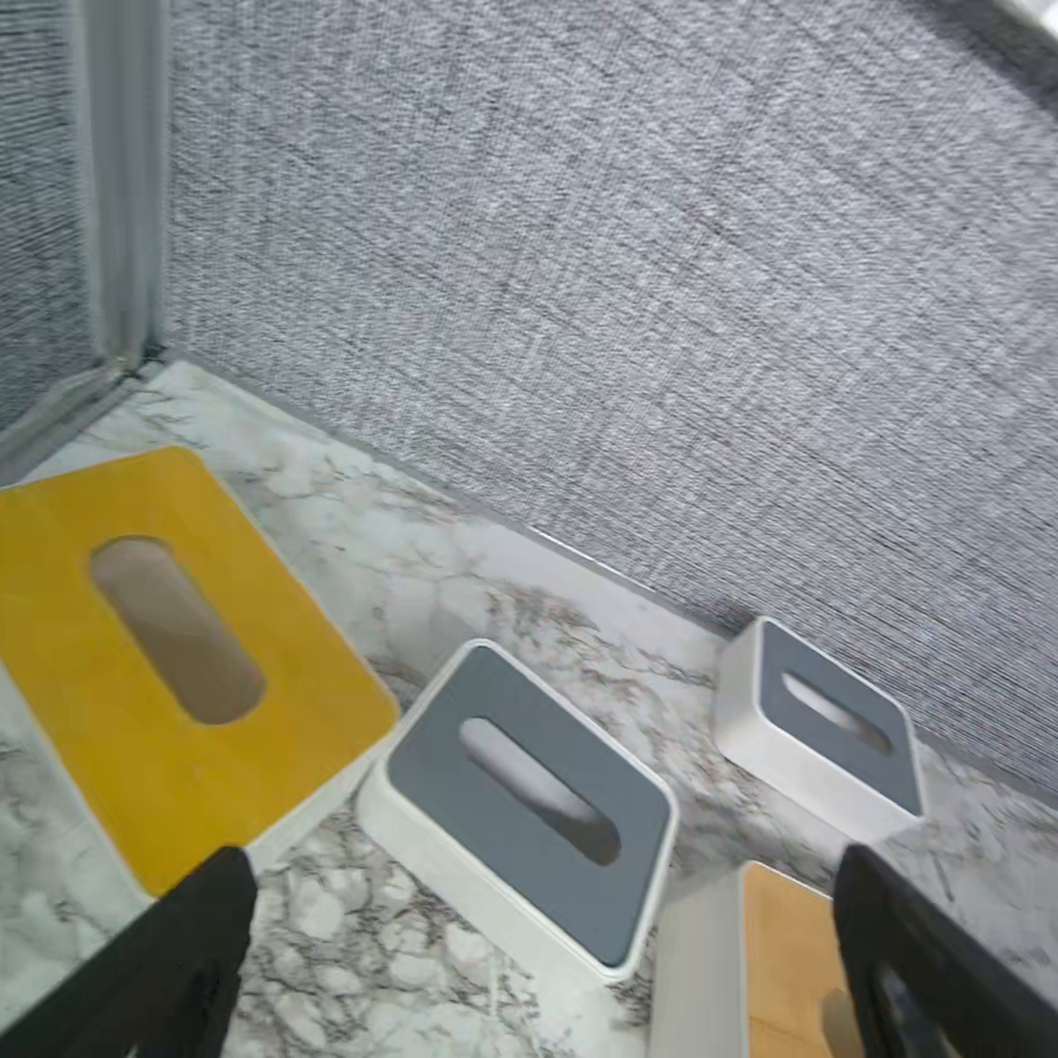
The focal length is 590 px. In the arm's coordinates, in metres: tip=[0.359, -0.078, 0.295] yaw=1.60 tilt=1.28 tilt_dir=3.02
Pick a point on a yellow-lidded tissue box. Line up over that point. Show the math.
Yellow-lidded tissue box: at (216, 714)
Spot straight below the gripper: below the image
Gap right in the image: about -0.067 m
Gap up in the image: about 0.109 m
Image right, in the arm's axes = (cos(yaw), sin(yaw)) = (cos(1.60), sin(1.60)) = (-0.029, 1.000)
Image up, in the arm's axes = (-sin(yaw), cos(yaw)) = (-1.000, -0.029)
Move = gap right * image right + gap up * image up = -0.067 * (-0.029, 1.000) + 0.109 * (-1.000, -0.029) = (-0.107, -0.070) m
New position = tip + move = (0.359, -0.078) + (-0.107, -0.070) = (0.252, -0.148) m
Distance to move = sqrt((-0.107)^2 + (-0.070)^2) = 0.128 m
Lined up already (within 0.02 m)? 0.128 >= 0.02, so no
